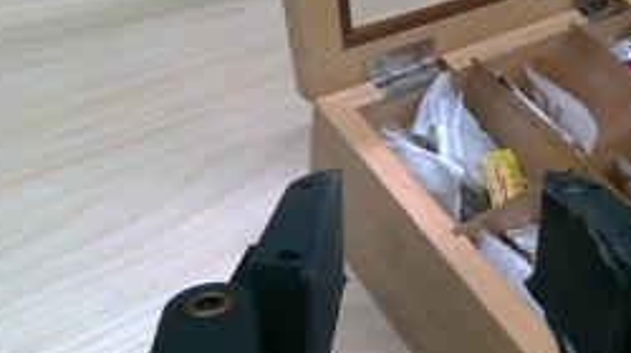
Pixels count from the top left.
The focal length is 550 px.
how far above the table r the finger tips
I'd estimate 13.6 centimeters.
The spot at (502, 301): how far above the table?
It's 7.4 centimeters up.
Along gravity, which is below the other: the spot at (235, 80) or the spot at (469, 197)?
The spot at (235, 80) is lower.
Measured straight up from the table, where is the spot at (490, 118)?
Its height is 5.9 centimeters.
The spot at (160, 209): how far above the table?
It's 0.0 centimeters up.
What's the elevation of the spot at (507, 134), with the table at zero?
It's 5.8 centimeters up.
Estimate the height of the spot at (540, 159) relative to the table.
It's 6.0 centimeters up.
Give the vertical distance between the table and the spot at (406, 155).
Its height is 7.3 centimeters.
